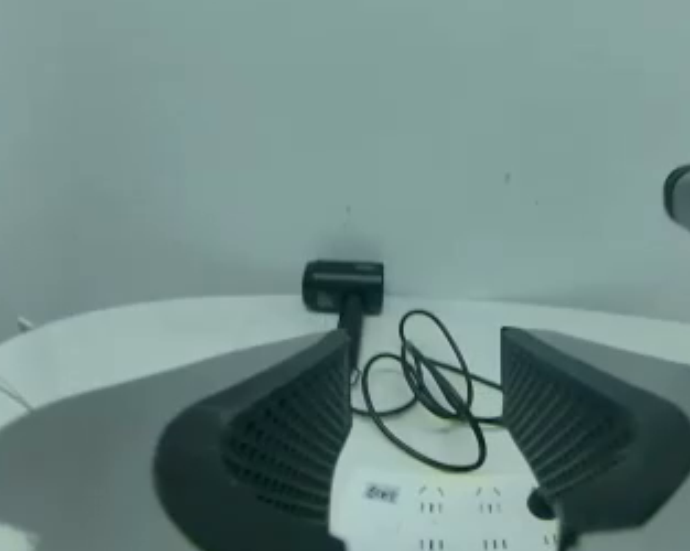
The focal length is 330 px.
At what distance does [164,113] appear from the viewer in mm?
522

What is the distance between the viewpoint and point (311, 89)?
1.478 feet

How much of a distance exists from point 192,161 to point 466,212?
0.46m

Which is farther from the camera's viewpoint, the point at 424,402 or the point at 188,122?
the point at 188,122

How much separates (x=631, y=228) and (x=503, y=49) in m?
0.38

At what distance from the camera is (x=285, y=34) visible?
1.384 ft

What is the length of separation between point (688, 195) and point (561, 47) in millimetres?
446

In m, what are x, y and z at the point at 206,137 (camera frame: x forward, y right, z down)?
(0.522, -0.240, -0.213)

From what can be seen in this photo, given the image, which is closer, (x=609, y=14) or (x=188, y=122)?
(x=609, y=14)

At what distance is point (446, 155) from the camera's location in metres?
0.45

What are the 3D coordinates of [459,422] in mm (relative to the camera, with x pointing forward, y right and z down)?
(339, 110, 157)

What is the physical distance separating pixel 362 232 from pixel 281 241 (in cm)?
13.9

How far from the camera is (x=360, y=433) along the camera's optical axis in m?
0.34

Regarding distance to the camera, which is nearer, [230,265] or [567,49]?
[567,49]

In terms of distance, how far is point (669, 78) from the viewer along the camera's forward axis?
0.31 metres

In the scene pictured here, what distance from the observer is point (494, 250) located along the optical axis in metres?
0.50

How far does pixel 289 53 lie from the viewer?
0.43 metres
